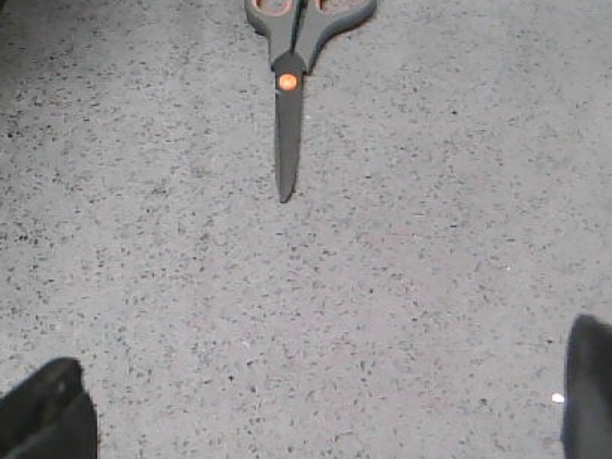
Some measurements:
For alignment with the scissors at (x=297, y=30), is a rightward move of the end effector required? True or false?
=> false
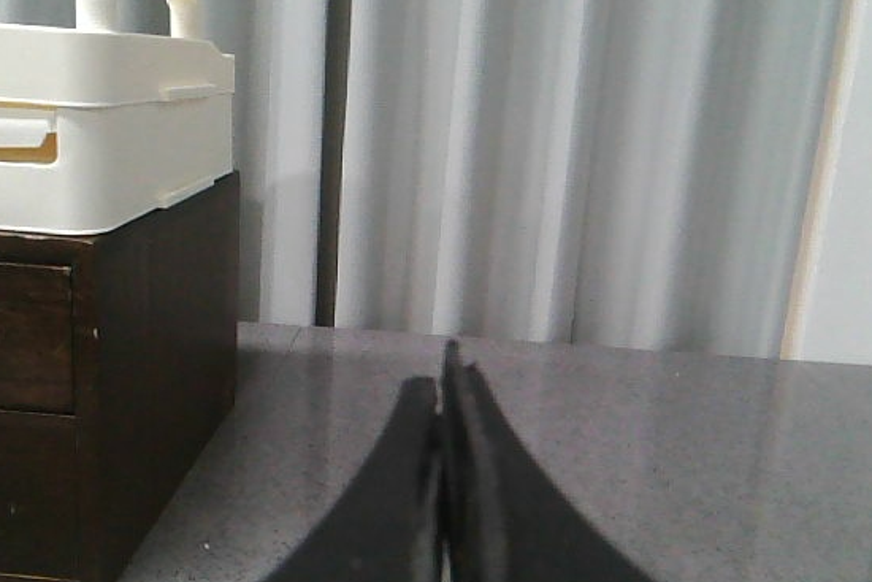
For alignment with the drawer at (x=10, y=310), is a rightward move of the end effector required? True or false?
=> false
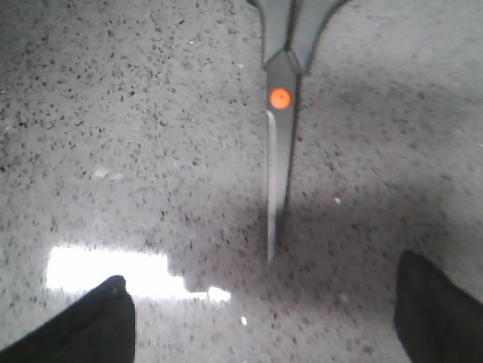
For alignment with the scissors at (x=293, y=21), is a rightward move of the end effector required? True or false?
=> true
